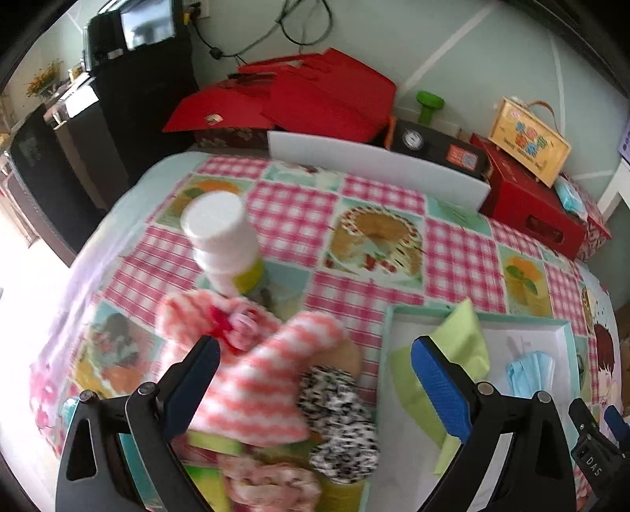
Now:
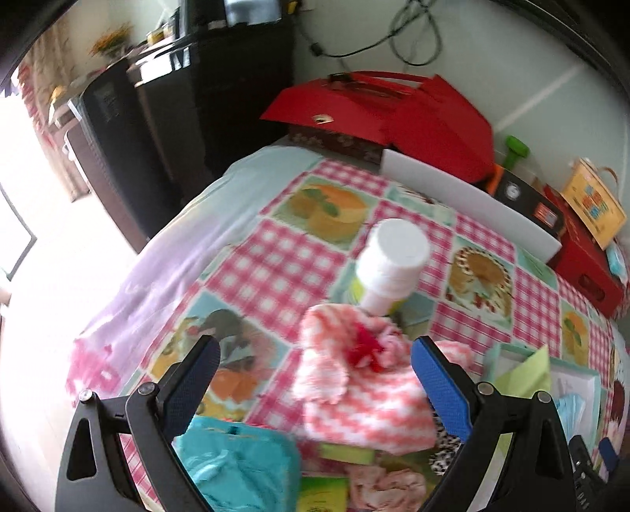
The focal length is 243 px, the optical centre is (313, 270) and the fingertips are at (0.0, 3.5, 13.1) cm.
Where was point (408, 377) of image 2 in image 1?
[251, 357]
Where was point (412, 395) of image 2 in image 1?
[249, 377]
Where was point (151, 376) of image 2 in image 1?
[75, 383]
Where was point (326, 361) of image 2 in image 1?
[176, 347]
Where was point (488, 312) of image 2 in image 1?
[386, 273]
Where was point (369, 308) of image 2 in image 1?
[222, 290]
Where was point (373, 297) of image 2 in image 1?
[211, 276]
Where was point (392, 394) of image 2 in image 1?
[229, 375]
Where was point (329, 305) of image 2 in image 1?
[184, 293]
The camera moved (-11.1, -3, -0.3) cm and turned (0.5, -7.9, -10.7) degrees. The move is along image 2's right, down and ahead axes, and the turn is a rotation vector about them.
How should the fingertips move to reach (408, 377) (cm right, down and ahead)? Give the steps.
Match in image 1: (251, 357)
Lens distortion: too large to triangulate
Estimated depth: about 16.9 cm
Right of the camera: about 7.6 cm
Down from the camera: about 8.4 cm
From the fingertips = (right, down, depth) - fingertips = (7.6, 8.4, 16.9) - (0.0, 3.5, 13.1) = (7.6, 4.9, 3.8) cm
Would closing now pinch that exact spot? no
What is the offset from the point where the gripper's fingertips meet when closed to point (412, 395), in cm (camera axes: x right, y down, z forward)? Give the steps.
Match in image 1: (249, 377)
Lens distortion: too large to triangulate
Estimated depth: about 15.3 cm
Right of the camera: about 7.4 cm
Down from the camera: about 9.3 cm
From the fingertips = (right, down, depth) - fingertips = (7.4, 9.3, 15.3) - (0.0, 3.5, 13.1) = (7.4, 5.8, 2.2) cm
Would closing now pinch that exact spot? no
